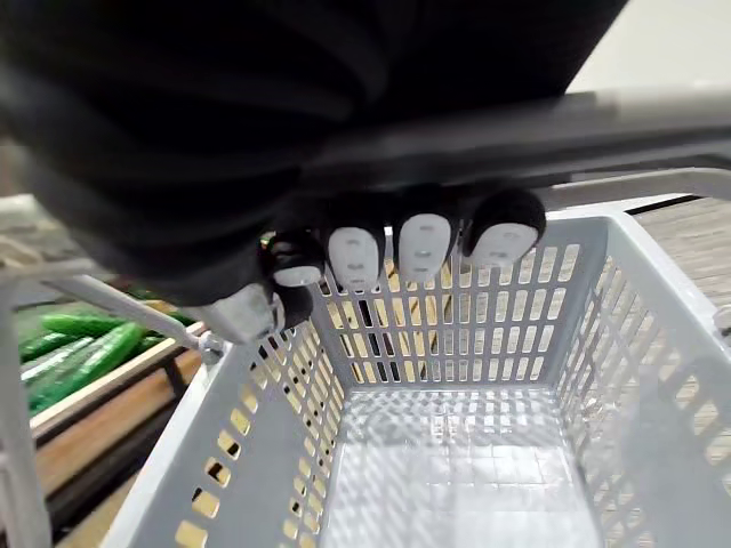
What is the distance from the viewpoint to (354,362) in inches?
14.64

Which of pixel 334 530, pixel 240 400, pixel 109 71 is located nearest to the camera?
pixel 109 71

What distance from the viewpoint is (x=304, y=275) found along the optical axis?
0.298 ft

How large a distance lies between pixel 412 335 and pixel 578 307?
0.463ft

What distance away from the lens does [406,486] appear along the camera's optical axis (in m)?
0.32

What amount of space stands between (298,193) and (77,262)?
6.7cm

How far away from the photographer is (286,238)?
0.09 meters

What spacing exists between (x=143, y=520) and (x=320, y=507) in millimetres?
198

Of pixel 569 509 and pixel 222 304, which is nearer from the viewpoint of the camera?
pixel 222 304

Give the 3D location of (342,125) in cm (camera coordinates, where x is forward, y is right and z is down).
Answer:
(6.5, -0.3, -3.1)

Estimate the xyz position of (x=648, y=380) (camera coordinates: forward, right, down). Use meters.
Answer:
(0.185, 0.156, 0.050)

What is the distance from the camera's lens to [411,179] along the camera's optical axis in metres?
0.07

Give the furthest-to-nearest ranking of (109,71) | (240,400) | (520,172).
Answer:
(240,400)
(520,172)
(109,71)

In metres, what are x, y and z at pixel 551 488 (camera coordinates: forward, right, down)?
(0.297, 0.166, 0.172)

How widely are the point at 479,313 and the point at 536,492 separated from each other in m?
0.16

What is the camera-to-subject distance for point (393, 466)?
13.16 inches

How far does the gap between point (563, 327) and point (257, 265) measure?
29.6 cm

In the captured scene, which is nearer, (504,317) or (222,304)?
(222,304)

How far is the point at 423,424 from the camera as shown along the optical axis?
0.36 m

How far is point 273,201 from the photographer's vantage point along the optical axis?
0.06 m

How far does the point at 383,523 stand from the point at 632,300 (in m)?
0.26

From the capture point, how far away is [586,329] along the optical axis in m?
0.27

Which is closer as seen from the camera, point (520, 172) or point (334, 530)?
point (520, 172)
